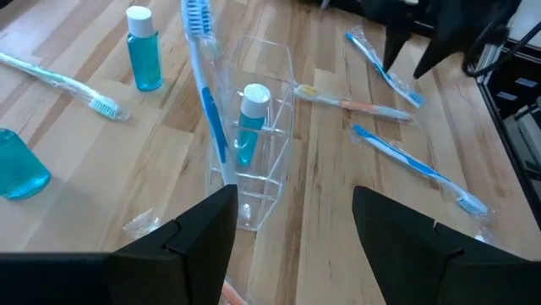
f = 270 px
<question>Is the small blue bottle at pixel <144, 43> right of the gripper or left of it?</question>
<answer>left</answer>
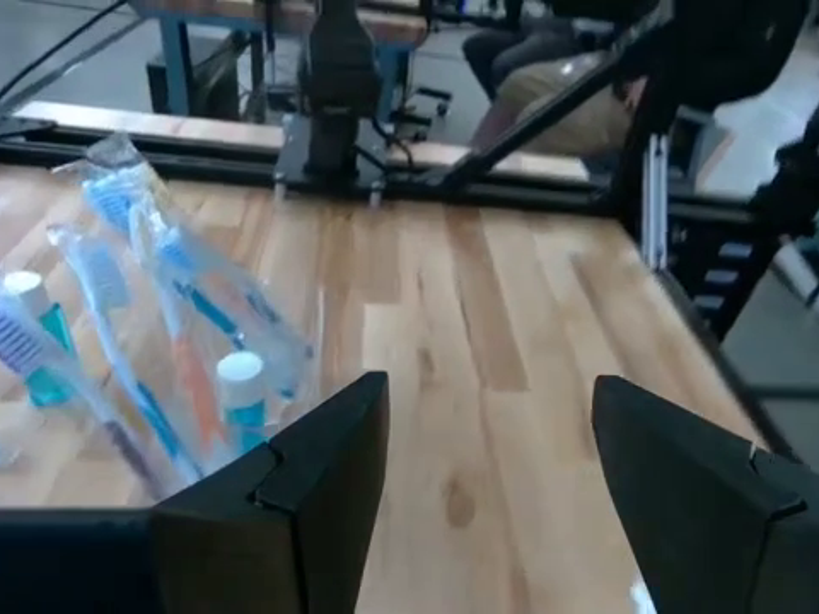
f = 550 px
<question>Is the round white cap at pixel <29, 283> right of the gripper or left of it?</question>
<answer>left</answer>
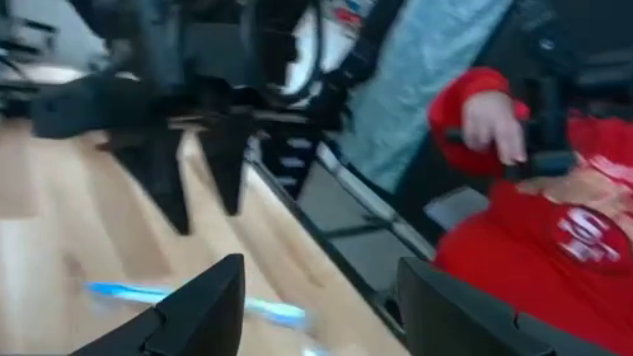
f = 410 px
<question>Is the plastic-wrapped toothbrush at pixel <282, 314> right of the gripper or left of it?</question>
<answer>left</answer>
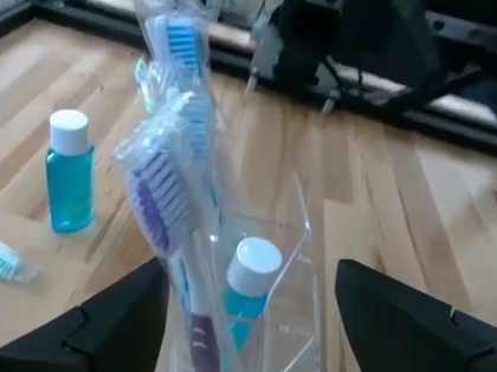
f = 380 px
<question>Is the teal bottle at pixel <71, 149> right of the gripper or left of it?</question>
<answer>left</answer>
